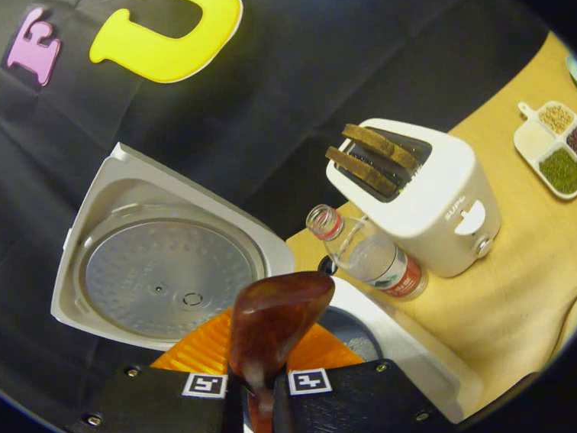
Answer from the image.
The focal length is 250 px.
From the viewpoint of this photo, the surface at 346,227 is two hundred twenty-two millimetres away.
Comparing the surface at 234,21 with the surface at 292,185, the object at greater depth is the surface at 292,185.
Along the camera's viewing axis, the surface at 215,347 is ninety-one millimetres out.
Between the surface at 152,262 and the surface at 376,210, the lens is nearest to the surface at 152,262.
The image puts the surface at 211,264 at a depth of two hundred eighteen millimetres.
